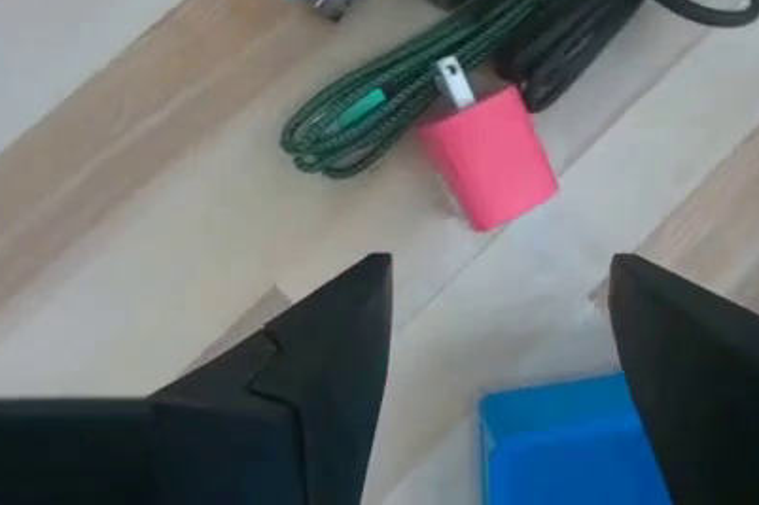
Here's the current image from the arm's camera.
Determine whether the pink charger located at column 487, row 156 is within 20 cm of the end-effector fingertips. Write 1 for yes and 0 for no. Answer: 1
